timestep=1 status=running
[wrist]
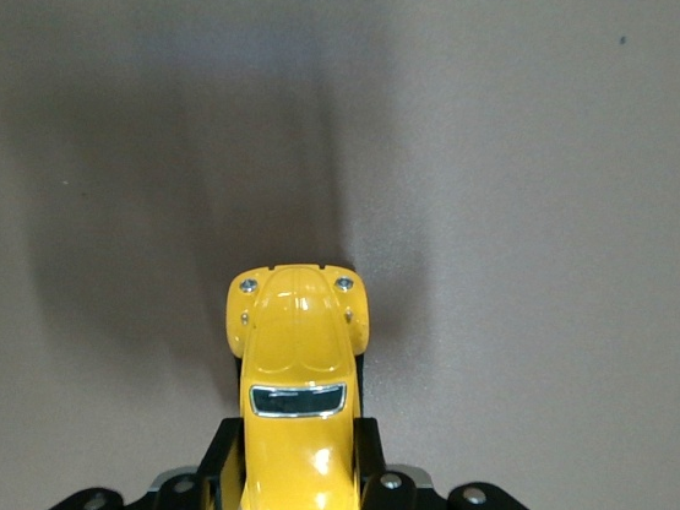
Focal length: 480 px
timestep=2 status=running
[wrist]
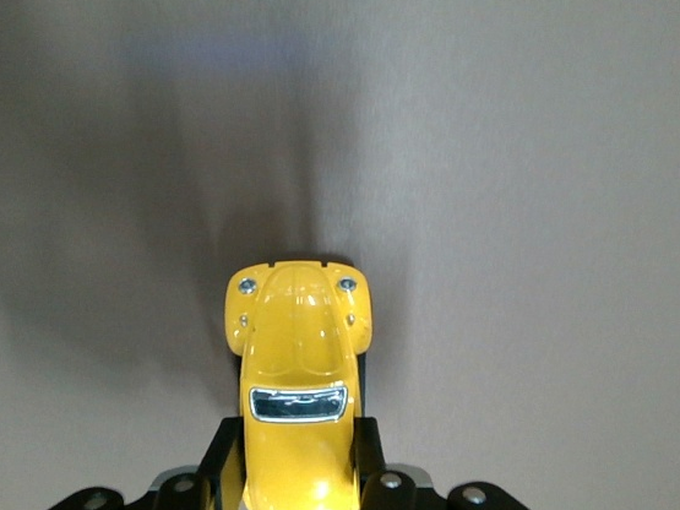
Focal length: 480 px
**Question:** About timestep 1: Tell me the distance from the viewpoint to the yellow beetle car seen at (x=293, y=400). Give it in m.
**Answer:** 0.136 metres

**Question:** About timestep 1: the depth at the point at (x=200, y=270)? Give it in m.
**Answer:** 0.161 metres

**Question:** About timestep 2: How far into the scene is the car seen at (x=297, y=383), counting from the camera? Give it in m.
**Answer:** 0.136 metres

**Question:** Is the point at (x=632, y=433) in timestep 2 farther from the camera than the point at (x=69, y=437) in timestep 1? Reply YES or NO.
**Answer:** YES

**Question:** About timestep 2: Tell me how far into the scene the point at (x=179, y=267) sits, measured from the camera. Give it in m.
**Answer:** 0.154 metres

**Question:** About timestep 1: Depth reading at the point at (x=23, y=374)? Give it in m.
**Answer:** 0.160 metres

